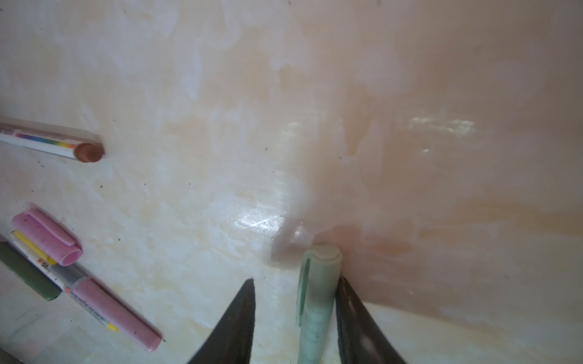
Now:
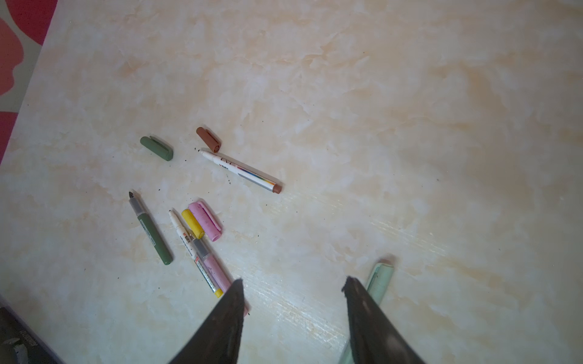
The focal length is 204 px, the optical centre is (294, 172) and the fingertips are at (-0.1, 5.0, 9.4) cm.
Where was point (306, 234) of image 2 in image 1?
[176, 221]
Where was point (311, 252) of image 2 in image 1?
[196, 248]
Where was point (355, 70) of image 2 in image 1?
out of view
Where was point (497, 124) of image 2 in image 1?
out of view
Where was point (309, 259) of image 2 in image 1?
[198, 259]
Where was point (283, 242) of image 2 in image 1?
[153, 242]
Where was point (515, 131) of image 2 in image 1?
out of view
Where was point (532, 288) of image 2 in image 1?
out of view
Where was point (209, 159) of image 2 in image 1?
out of view
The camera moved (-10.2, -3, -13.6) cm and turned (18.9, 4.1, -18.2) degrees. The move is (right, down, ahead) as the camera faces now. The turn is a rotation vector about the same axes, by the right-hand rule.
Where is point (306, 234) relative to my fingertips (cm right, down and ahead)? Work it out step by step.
In image 1: (176, 221)
Lens distortion: small
Without the rotation = (176, 221) rotated by (-18.9, -4.1, 18.2) degrees = (117, 253)
Parallax in x = 117 − 306 = -189 px
Pixels from centre = 117 − 294 = -177 px
Depth = (focal length × move right − pixels from centre × move ahead) ÷ parallax = (204 × (-10.2) − (-177) × (-13.6)) ÷ (-189) = (-2080.8 − 2407.2) ÷ (-189) = -4488 ÷ (-189) = 23.7 cm
Right of the camera ≈ 1.4 cm
Down from the camera ≈ 6.8 cm
Offset = (right, down, depth) − fingertips = (1.4, 6.8, 23.7) − (-0.1, 5.0, 9.4) = (1.5, 1.8, 14.3) cm
Would closing now pinch that exact spot? no
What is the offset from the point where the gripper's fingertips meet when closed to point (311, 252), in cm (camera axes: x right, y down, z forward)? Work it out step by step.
In image 1: (196, 248)
Lens distortion: small
Without the rotation = (196, 248) rotated by (-18.9, -4.1, 18.2) degrees = (122, 295)
Parallax in x = 122 − 311 = -189 px
Pixels from centre = 122 − 294 = -172 px
Depth = (focal length × move right − pixels from centre × move ahead) ÷ parallax = (204 × (-10.2) − (-172) × (-13.6)) ÷ (-189) = (-2080.8 − 2339.2) ÷ (-189) = -4420 ÷ (-189) = 23.4 cm
Right of the camera ≈ 2.0 cm
Down from the camera ≈ 8.5 cm
Offset = (right, down, depth) − fingertips = (2.0, 8.5, 23.4) − (-0.1, 5.0, 9.4) = (2.1, 3.5, 14.0) cm
Would closing now pinch that exact spot? no
